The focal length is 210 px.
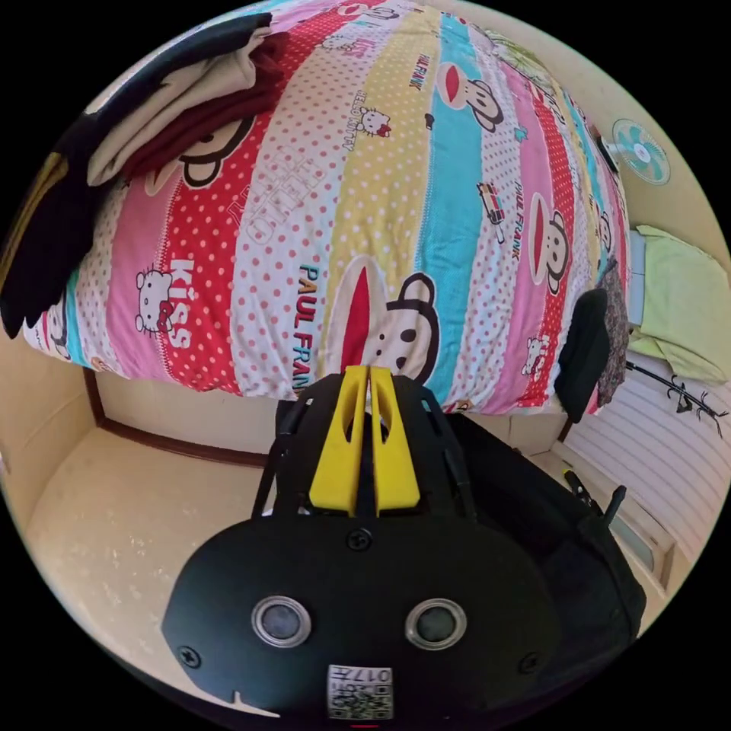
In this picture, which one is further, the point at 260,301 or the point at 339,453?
the point at 260,301

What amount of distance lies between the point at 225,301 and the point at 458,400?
1.246ft

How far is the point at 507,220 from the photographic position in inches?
10.99

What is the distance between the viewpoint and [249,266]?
20.4 centimetres

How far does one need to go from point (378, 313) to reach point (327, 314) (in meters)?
0.065

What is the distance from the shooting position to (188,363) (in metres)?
0.221

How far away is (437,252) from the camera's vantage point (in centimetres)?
26.5

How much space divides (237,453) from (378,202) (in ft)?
3.861

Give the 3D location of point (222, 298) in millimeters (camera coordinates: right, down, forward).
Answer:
(-167, -84, 205)

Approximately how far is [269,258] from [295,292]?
51 mm

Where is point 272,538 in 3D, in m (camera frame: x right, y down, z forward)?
(-0.026, 0.045, 0.044)

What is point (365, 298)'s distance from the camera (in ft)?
0.837

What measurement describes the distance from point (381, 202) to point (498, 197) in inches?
9.32

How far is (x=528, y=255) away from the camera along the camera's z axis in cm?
31.2

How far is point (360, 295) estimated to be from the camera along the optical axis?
25.2 centimetres

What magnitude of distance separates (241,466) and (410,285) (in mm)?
1086

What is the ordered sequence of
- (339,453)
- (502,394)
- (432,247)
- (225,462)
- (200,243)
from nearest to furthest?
(339,453) < (200,243) < (432,247) < (502,394) < (225,462)

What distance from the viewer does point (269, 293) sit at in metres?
0.220

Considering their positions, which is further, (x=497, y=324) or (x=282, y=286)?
(x=497, y=324)

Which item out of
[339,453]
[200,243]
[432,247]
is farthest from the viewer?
[432,247]

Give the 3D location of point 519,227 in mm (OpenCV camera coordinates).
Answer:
(285, -273, 289)

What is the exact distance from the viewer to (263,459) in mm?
968

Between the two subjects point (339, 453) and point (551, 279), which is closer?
point (339, 453)
